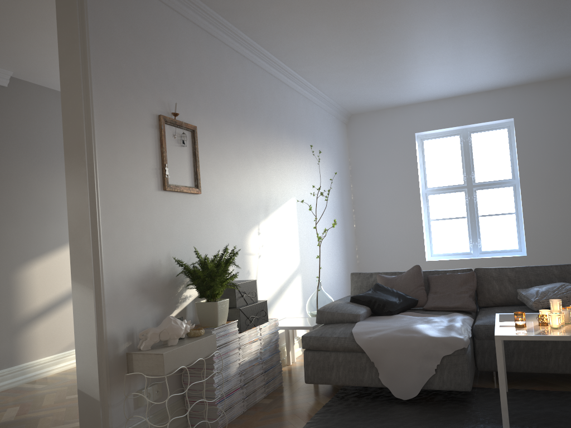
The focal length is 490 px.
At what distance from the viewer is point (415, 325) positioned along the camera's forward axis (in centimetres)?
329

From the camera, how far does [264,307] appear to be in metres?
3.60

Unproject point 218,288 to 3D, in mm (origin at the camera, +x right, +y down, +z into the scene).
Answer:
(-410, 407, 3017)

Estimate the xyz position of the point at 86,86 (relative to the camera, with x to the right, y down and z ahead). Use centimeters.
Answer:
(-102, -69, 252)

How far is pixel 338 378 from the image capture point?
3297mm

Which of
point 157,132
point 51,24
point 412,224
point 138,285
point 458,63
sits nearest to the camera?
point 138,285

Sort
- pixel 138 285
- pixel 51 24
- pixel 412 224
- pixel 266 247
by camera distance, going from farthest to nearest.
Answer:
pixel 412 224, pixel 266 247, pixel 51 24, pixel 138 285

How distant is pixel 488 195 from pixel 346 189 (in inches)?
73.2

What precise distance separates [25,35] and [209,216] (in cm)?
201

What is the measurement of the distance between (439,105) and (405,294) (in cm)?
343

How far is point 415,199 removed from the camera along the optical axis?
660cm

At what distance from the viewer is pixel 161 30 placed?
3150 millimetres

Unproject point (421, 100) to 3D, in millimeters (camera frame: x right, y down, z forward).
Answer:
(1764, -1583, 6425)

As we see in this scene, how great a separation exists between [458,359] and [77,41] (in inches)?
110

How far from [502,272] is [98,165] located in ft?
10.6

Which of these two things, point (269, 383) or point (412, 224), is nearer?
point (269, 383)

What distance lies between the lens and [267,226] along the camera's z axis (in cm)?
434

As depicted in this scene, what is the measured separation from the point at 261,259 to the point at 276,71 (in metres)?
1.84

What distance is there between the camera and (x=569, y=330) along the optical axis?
8.49 feet

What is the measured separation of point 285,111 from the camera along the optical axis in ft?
16.3

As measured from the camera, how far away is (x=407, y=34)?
4.28 metres

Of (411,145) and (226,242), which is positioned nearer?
(226,242)

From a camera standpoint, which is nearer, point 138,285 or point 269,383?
point 138,285
